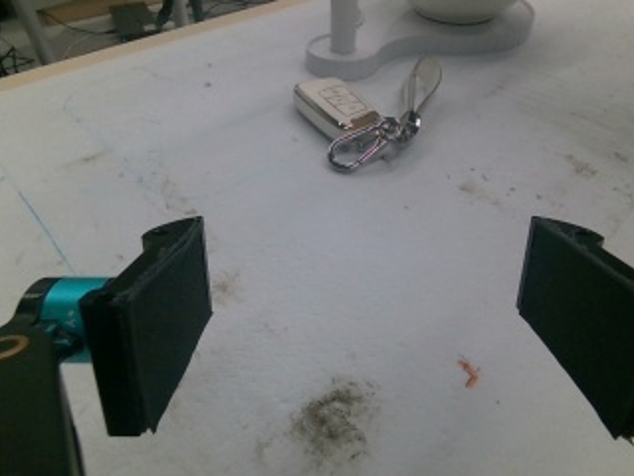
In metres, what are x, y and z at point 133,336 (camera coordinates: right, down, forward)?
(-0.030, 0.016, 0.071)

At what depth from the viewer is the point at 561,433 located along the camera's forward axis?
5.70 inches

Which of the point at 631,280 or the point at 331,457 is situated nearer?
the point at 631,280

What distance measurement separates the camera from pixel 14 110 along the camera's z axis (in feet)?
0.984

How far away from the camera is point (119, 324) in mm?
69

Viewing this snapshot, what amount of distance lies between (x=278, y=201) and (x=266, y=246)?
0.034 meters

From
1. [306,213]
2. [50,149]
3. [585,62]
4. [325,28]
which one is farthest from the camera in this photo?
[325,28]

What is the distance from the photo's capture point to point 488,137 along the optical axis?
0.274 m

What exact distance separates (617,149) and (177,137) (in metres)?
0.278

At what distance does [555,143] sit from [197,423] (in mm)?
259

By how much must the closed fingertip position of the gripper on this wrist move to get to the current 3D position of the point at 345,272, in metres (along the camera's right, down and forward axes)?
(0.000, 0.010, 0.084)

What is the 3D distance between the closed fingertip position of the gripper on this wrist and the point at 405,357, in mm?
70

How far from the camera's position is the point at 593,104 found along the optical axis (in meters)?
0.305

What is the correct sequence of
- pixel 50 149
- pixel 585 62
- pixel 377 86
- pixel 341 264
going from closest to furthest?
pixel 341 264 < pixel 50 149 < pixel 377 86 < pixel 585 62

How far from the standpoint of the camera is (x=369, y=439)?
14.4 centimetres

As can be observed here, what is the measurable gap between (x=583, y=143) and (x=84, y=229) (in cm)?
29.6

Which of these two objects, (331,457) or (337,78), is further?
(337,78)

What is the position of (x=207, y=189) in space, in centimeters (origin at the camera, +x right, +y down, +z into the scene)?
(-6.1, -2.7, 23.8)

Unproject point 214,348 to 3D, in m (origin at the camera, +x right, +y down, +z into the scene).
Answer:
(-0.040, 0.043, 0.169)

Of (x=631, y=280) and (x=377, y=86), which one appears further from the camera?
(x=377, y=86)

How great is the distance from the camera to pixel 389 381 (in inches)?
6.26

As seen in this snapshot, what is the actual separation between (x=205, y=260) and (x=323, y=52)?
0.276 m

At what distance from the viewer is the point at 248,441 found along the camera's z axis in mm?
144

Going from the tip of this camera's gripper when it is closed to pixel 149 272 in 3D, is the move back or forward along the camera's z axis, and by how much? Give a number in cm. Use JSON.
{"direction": "back", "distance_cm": 3.4}

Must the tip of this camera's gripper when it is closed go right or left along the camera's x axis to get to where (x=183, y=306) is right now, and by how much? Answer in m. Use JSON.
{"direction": "left", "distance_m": 0.040}

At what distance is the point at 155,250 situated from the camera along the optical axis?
0.087 m

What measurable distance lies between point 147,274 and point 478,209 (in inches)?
7.49
